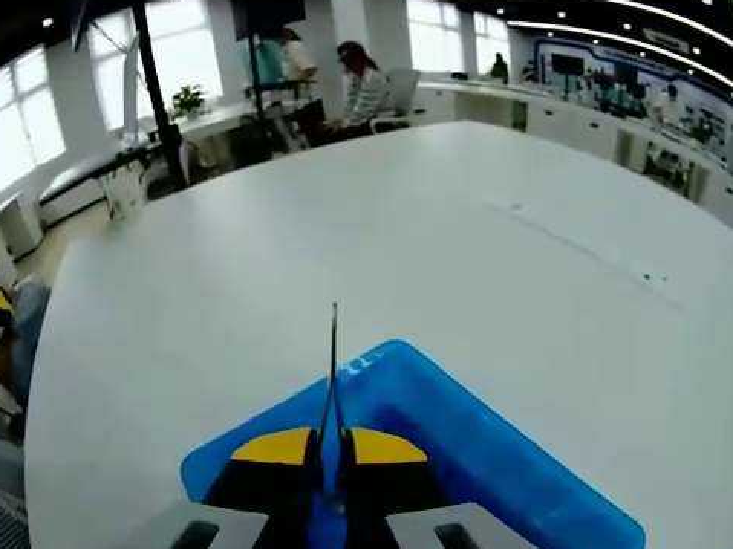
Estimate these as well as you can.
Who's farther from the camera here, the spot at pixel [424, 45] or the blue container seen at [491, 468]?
spot at pixel [424, 45]
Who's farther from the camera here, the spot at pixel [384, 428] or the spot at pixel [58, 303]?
spot at pixel [58, 303]
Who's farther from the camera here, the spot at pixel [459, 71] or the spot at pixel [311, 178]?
spot at pixel [459, 71]
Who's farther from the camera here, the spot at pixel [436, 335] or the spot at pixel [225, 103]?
spot at pixel [225, 103]
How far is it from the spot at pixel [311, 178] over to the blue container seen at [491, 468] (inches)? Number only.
19
